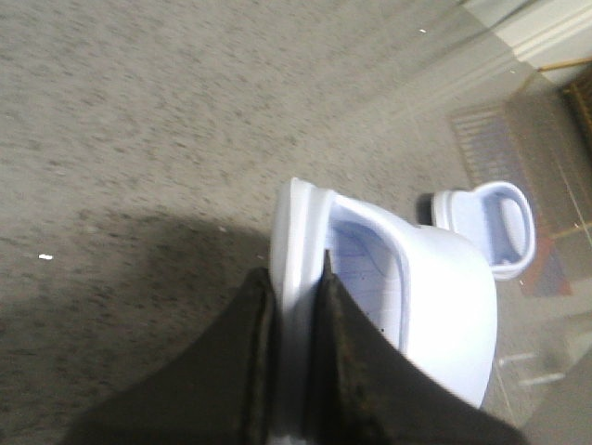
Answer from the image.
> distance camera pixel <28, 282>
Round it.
18cm
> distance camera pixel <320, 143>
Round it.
35cm
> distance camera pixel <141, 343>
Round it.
20cm
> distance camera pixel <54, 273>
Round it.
18cm
